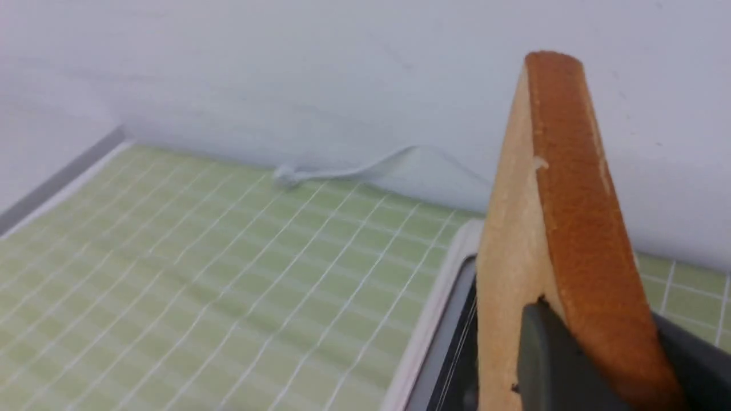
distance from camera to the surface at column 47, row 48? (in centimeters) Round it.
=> 78 cm.
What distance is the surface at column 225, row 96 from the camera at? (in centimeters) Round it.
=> 69 cm.
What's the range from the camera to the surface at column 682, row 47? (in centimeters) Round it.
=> 42 cm.
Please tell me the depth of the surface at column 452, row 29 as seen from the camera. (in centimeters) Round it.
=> 48 cm.
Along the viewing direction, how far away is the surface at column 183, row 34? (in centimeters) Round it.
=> 63 cm.
